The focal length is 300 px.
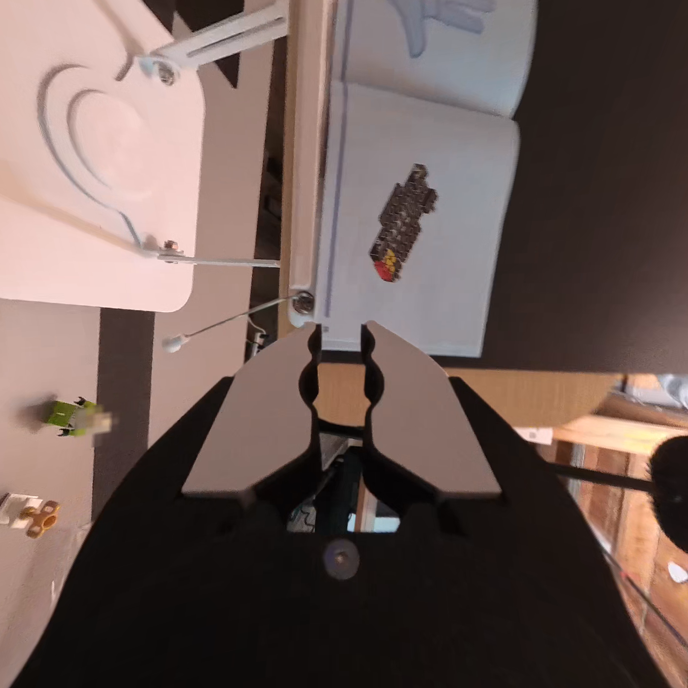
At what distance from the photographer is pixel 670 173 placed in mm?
193

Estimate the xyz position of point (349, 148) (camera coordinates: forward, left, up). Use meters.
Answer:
(0.149, -0.003, 0.096)

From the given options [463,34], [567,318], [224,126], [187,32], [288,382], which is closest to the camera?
[288,382]

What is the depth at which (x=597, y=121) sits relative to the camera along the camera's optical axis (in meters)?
0.177

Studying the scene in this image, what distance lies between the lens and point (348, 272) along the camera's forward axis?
0.160 meters

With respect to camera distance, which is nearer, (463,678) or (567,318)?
(463,678)

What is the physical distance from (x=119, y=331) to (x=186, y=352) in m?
0.075

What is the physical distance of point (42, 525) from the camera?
175 mm

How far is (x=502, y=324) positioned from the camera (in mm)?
187

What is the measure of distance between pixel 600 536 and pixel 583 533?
5.463m

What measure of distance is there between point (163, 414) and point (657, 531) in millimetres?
4661

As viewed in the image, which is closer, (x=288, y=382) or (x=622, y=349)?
(x=288, y=382)

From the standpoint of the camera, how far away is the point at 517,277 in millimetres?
183

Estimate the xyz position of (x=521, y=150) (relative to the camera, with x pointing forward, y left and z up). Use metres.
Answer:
(0.171, -0.099, 0.108)

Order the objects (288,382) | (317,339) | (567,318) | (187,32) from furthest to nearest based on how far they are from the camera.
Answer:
(187,32)
(567,318)
(317,339)
(288,382)

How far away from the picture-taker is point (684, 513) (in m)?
1.056

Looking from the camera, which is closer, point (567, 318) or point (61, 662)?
point (61, 662)

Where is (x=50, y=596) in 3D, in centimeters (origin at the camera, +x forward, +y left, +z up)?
(21.2, 20.8, -17.9)

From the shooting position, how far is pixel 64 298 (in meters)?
0.197

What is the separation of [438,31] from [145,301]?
0.266 m

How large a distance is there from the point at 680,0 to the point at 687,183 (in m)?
0.099

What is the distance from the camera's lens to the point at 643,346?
212 millimetres
